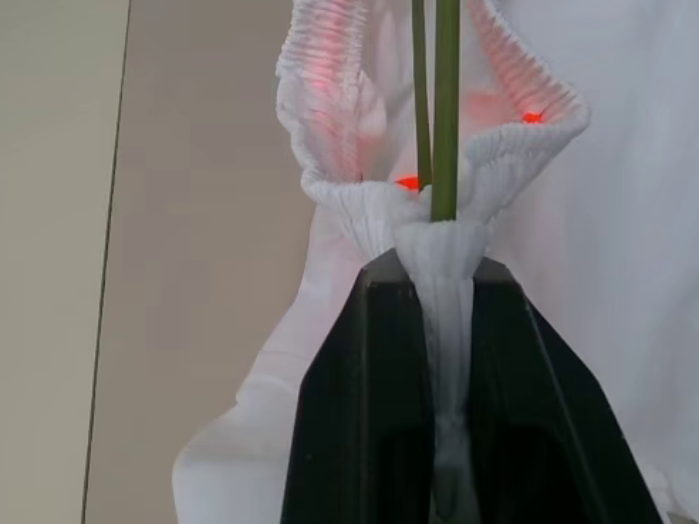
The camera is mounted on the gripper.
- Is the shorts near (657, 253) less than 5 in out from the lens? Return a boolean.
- false
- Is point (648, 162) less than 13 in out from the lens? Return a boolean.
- true
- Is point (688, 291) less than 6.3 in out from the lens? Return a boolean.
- false
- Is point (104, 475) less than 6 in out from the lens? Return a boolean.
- false
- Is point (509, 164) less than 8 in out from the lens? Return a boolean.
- true
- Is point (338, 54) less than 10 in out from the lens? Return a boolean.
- true
